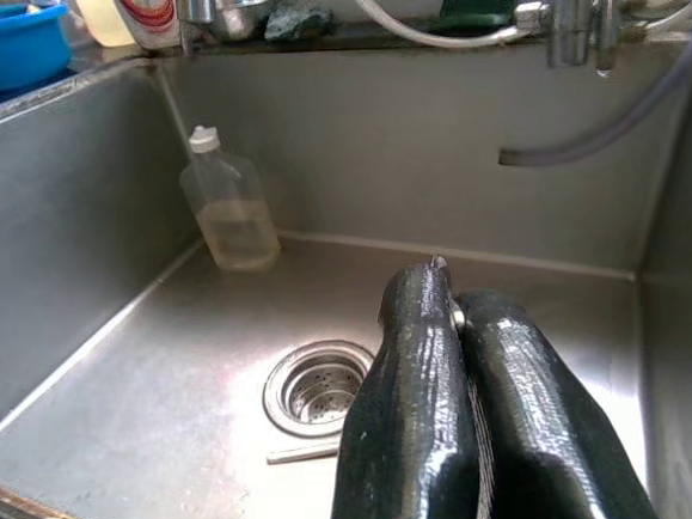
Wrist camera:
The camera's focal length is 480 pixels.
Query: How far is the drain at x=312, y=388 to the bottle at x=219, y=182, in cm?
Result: roughly 24.0 cm
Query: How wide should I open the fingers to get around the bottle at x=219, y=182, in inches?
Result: I'd say 3.2 in.
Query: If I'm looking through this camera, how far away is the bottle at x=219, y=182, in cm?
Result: The camera is 51.0 cm from the bottle at x=219, y=182.
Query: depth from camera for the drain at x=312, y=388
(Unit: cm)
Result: Maybe 44.8 cm.
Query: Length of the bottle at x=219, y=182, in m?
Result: About 0.172 m.
